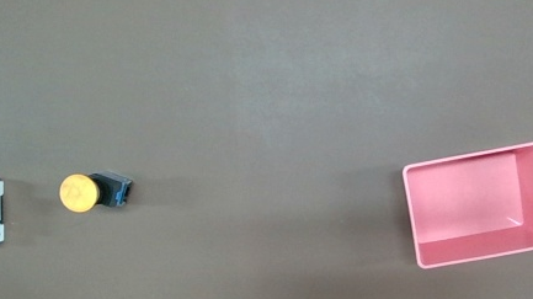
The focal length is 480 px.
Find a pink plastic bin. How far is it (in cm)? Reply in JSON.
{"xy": [480, 204], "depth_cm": 54.5}
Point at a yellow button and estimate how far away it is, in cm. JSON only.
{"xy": [78, 190], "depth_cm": 48.1}
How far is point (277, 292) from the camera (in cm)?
57.0
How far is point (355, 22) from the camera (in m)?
0.52
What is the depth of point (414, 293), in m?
0.56
